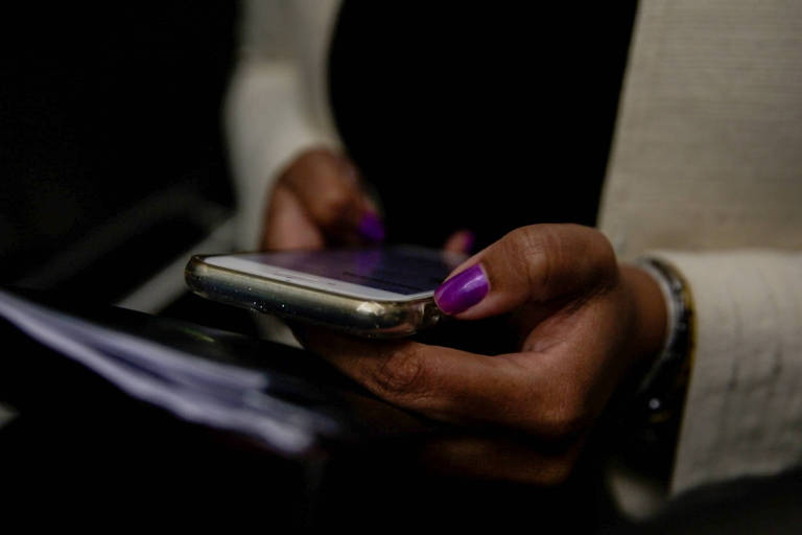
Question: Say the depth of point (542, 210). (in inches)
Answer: 10.4 in

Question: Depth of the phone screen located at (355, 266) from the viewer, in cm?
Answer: 22.0 cm

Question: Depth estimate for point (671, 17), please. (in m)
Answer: 0.211 m

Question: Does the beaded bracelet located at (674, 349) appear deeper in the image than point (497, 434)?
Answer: yes

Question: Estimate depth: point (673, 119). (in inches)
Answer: 9.0 in

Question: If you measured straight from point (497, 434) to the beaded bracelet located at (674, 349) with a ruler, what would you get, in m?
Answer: 0.086 m

